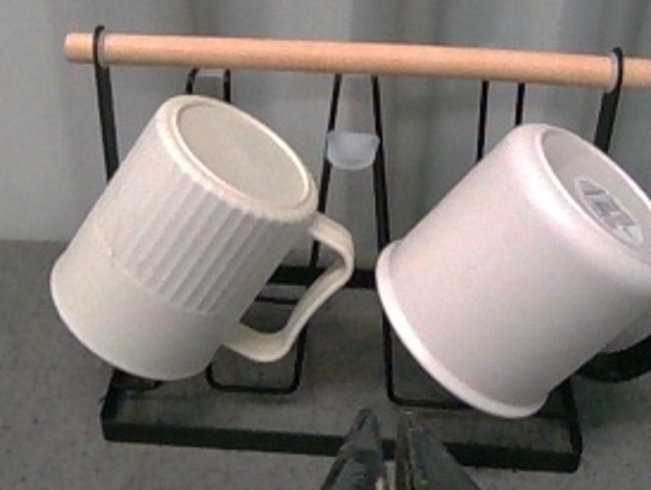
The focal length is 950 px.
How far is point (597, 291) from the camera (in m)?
0.34
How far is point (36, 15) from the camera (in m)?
0.51
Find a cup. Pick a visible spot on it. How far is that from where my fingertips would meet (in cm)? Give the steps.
Where the fingertips would meet: at (363, 433), depth ≈ 10.0 cm
Cup: at (210, 198), depth ≈ 35.4 cm
Forward = object depth − fingertip depth = 35.4 − 10.0 = 25.4 cm
Right of the fingertips ≈ -3.7 cm
Down from the fingertips ≈ -3.1 cm
Straight-line distance = √(forward² + right² + down²) = √(25.4² + (-3.7)² + (-3.1)²) = 25.9 cm
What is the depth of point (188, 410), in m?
0.47
